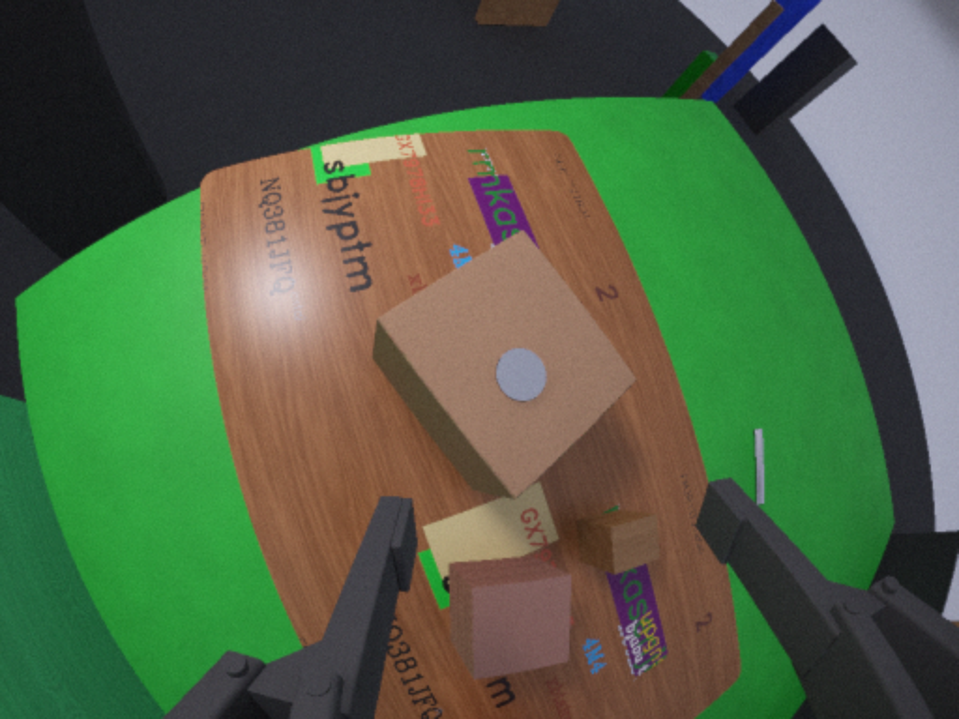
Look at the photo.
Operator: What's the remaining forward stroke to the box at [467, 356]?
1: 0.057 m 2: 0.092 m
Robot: 2: 0.092 m
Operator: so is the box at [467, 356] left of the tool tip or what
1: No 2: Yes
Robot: 2: Yes
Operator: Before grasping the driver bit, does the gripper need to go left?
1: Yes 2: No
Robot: 2: No
